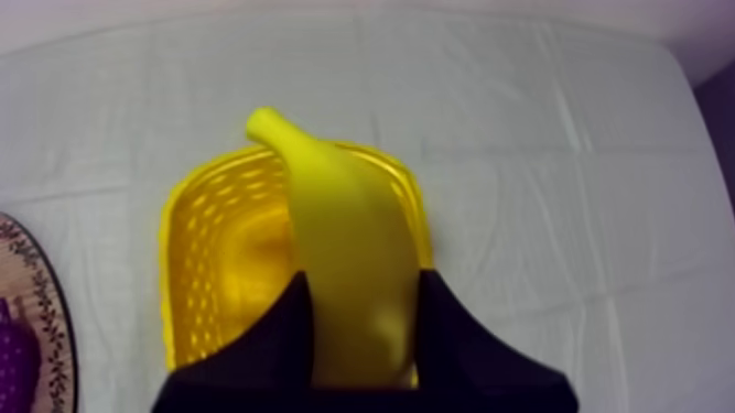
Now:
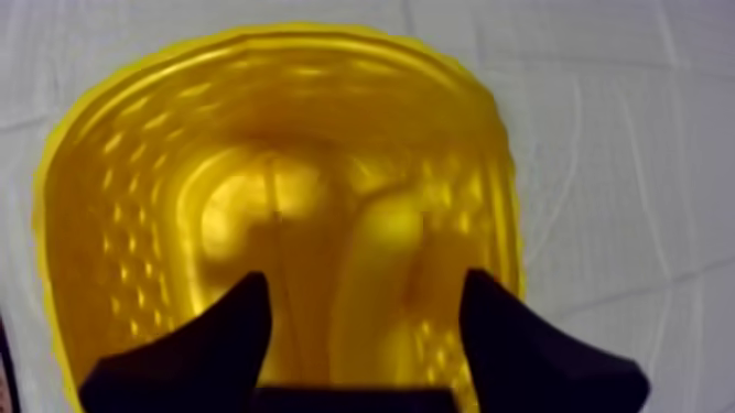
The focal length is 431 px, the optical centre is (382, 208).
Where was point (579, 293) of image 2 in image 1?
[503, 313]
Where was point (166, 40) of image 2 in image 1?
[216, 142]
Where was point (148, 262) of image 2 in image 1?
[207, 282]
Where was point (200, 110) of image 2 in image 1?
[248, 187]
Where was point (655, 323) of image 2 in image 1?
[573, 337]
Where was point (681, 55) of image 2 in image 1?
[583, 138]
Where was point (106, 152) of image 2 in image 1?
[194, 205]
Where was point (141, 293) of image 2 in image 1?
[203, 300]
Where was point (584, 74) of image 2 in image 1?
[499, 161]
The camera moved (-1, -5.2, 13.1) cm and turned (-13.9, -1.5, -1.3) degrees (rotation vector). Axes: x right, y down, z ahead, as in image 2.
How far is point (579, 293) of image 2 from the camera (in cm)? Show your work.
Same point in image 1: (503, 313)
Lens distortion: too large to triangulate
Depth by eye ≈ 26.8 cm
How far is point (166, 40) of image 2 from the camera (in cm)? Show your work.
Same point in image 1: (216, 142)
Lens distortion: too large to triangulate
Depth by eye ≈ 22.9 cm
